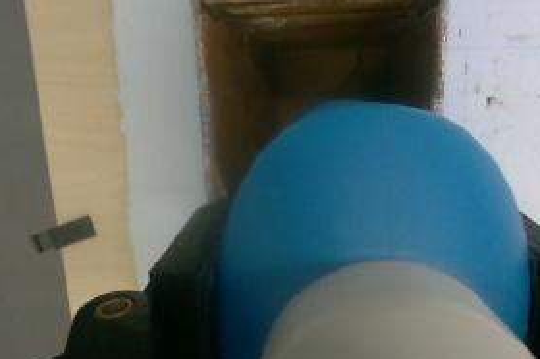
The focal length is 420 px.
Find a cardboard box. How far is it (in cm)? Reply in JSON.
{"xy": [309, 58], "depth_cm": 33.0}
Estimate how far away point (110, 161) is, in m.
0.376
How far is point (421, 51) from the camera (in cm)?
19.6
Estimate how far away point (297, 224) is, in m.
0.074
